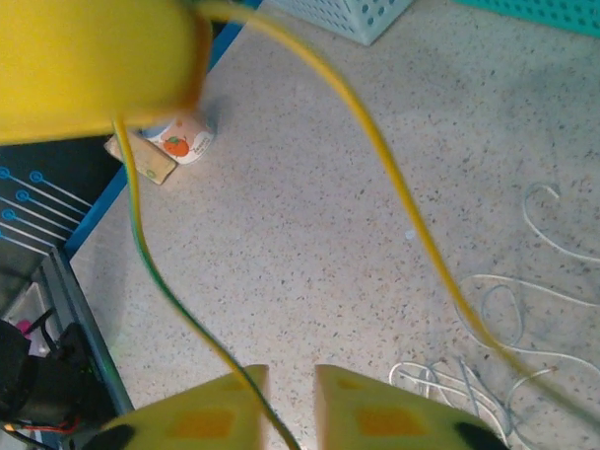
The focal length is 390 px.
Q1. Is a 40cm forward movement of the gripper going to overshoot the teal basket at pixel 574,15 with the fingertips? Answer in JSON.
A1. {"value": true}

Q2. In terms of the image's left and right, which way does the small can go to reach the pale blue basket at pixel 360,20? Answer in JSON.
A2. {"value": "right"}

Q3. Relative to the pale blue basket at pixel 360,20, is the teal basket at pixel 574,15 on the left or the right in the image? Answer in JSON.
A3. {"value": "right"}

